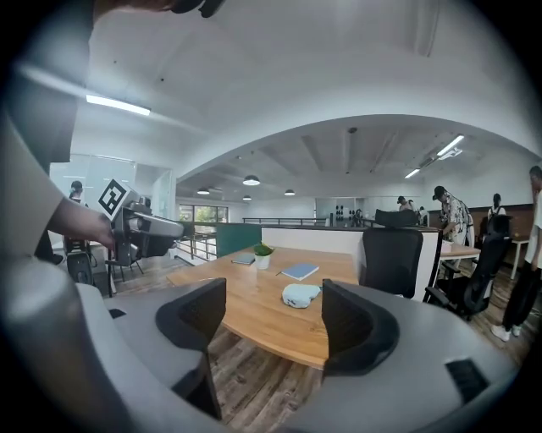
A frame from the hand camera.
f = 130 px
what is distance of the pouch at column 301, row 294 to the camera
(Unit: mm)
454
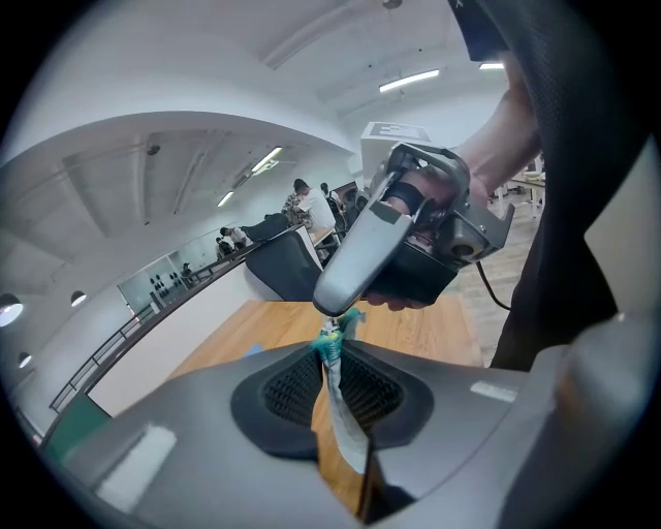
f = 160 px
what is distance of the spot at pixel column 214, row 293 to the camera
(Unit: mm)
682
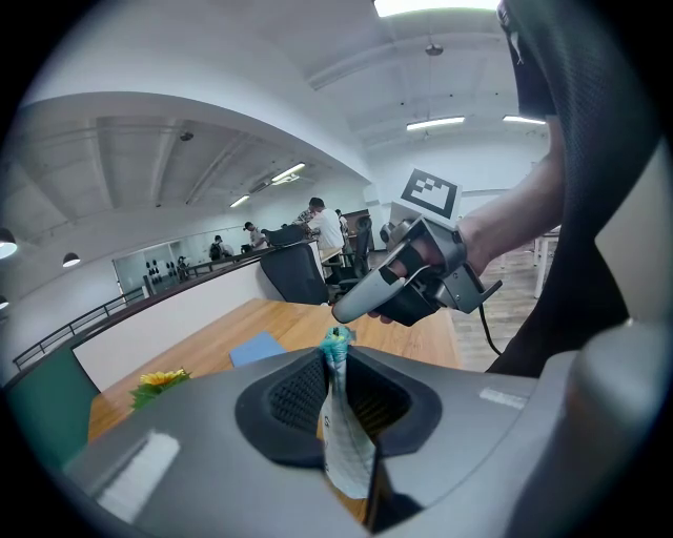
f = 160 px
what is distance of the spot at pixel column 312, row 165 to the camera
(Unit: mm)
4055
